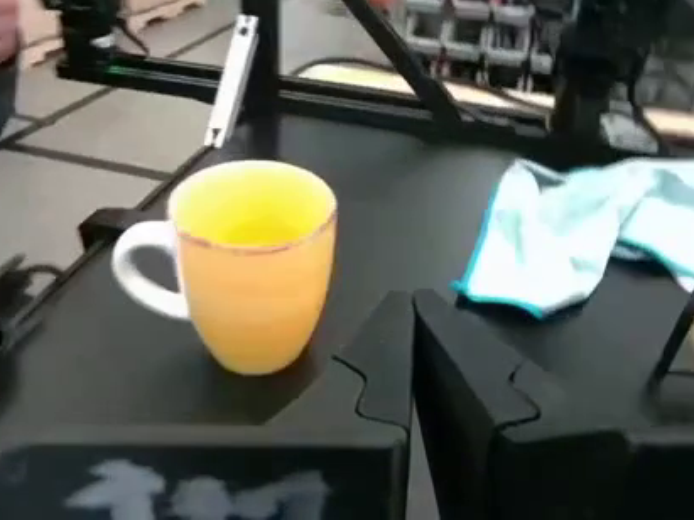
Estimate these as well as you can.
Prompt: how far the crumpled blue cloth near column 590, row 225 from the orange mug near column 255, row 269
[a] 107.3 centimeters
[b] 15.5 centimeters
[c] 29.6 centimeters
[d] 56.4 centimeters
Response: c

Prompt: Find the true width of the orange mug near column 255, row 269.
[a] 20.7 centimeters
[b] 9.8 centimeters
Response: b

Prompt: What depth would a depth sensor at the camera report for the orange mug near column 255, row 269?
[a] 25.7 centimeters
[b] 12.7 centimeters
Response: a

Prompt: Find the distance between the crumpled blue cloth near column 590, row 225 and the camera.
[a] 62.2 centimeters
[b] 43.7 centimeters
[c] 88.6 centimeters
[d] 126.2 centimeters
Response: b

